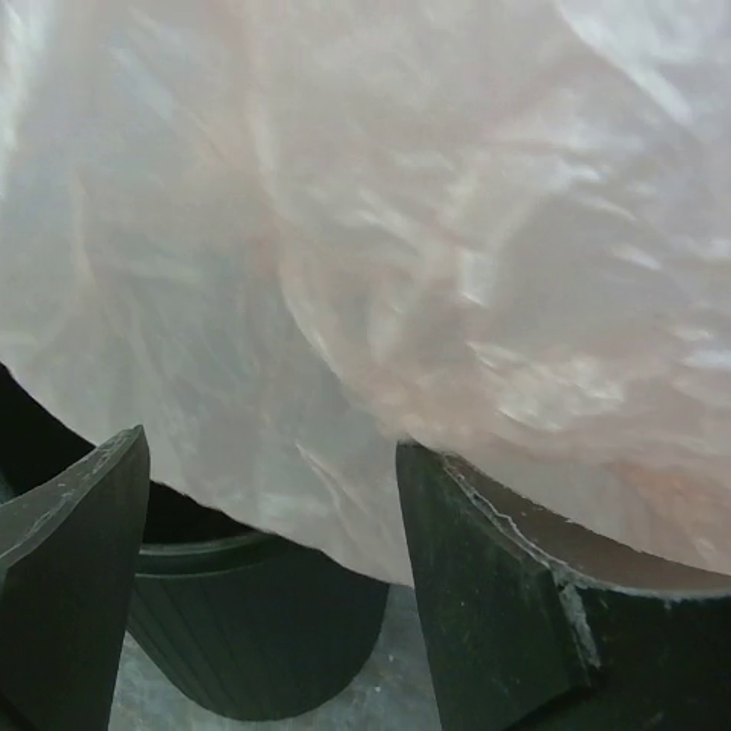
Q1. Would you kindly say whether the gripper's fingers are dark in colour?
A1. Yes, they are dark.

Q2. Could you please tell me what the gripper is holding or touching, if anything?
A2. The gripper appears to be touching a pale pinkish plastic bag.

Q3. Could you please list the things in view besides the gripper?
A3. A pale plastic bag, a dark bin and a grey floor

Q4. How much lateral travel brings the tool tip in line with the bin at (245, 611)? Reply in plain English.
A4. The lateral shift required before the jaws line up with the bin at (245, 611) is 1.3 centimeters left.

